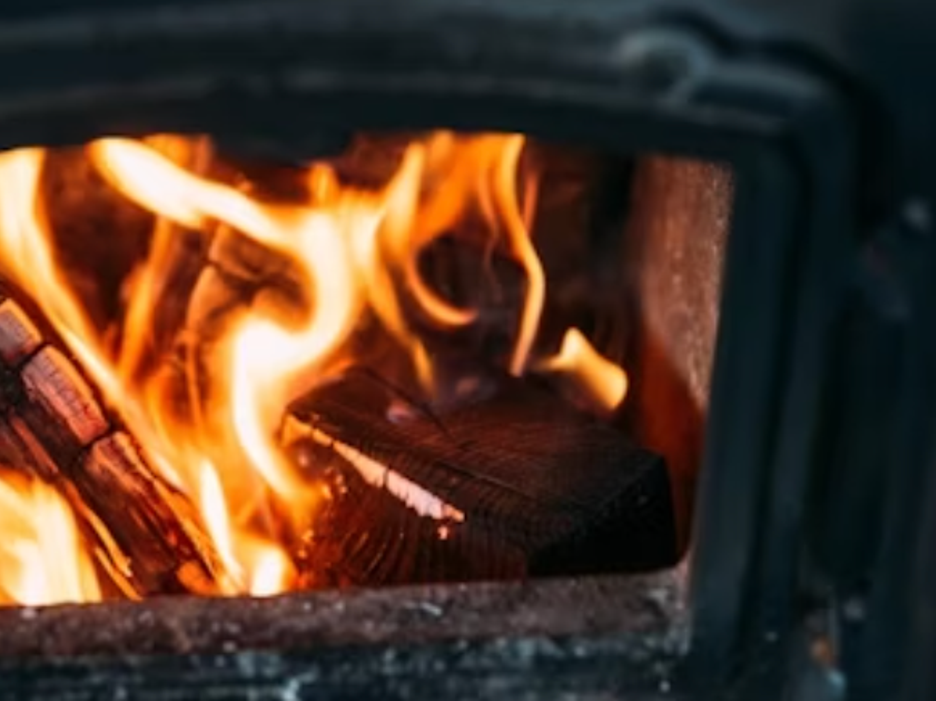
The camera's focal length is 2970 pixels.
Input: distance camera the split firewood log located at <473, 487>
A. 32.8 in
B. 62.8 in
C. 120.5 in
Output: A
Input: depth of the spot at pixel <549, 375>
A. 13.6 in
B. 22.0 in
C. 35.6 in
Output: C
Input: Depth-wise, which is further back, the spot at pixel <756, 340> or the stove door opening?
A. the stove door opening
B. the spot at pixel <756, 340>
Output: A
